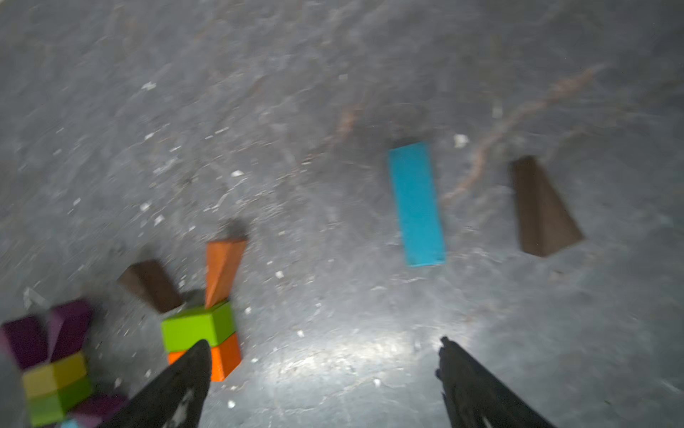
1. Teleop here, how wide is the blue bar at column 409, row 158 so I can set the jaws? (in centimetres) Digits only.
3.1
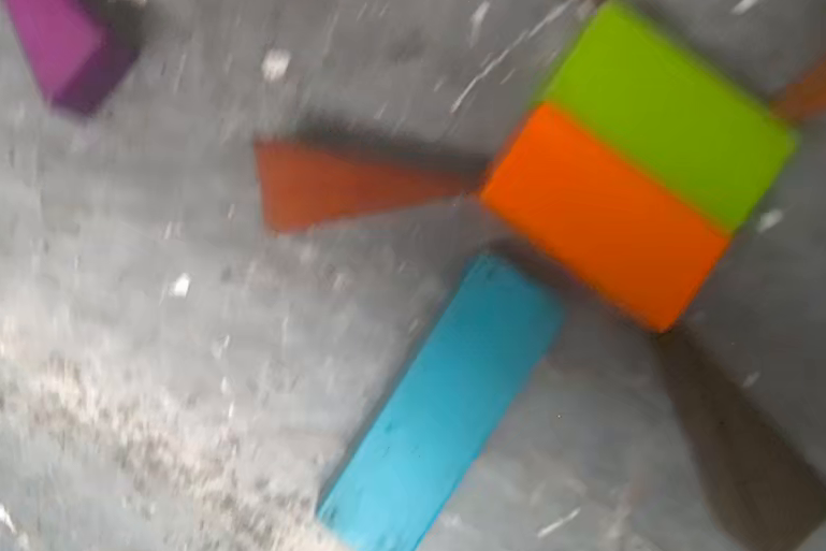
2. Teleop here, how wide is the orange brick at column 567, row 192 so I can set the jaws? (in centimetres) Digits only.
3.1
